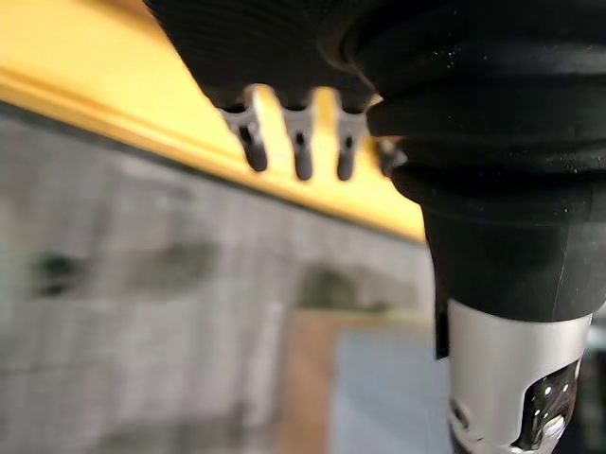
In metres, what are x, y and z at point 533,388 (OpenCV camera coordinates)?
(0.052, 0.036, 0.066)

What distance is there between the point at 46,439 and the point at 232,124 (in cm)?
61.6

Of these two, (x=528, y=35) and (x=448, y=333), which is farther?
(x=448, y=333)

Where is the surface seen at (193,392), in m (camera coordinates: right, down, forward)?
(-0.237, 0.318, 0.572)

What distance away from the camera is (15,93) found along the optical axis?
13.96 inches

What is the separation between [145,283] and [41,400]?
0.23m

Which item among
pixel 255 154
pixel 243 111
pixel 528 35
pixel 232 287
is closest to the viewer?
pixel 528 35

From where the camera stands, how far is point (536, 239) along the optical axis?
0.06m

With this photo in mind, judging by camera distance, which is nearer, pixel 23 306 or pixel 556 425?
pixel 556 425

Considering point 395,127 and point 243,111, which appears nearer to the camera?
point 395,127

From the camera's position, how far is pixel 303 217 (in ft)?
2.59

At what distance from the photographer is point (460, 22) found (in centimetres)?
4.9

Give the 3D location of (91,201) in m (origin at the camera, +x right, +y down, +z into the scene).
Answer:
(-0.407, -0.060, 0.528)

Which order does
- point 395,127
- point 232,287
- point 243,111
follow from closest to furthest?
point 395,127 < point 243,111 < point 232,287

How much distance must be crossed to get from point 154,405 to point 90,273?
0.27 m

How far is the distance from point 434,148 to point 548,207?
2.4 cm

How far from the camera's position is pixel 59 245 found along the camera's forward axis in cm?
49.3

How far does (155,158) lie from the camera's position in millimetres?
600

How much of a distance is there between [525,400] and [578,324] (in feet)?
0.07

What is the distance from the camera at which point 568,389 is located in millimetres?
66

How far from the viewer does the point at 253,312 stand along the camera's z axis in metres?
0.67

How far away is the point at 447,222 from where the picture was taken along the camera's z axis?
0.07 m

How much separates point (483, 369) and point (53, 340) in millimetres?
632
